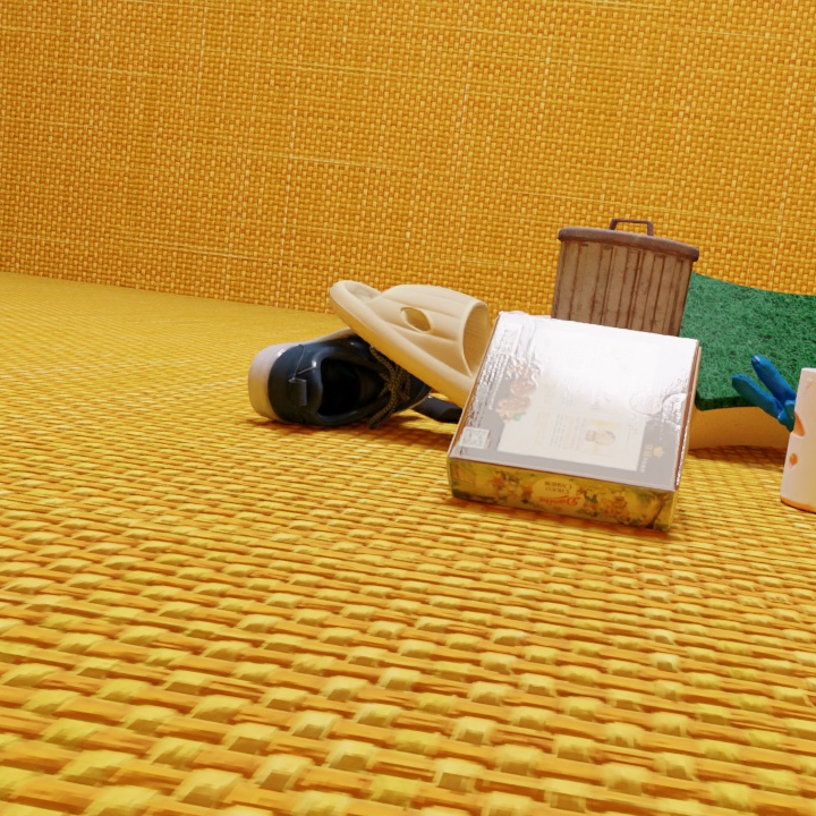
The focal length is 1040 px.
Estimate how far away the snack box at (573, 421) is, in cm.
69.4
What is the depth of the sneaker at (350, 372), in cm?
94.1
